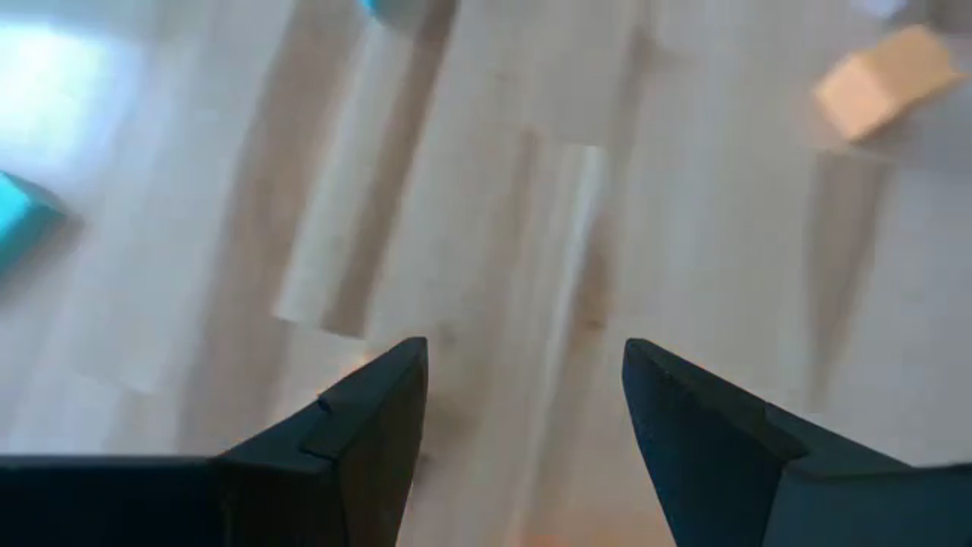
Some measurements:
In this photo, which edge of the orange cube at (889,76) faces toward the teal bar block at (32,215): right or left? left
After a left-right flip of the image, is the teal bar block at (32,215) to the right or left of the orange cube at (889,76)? right
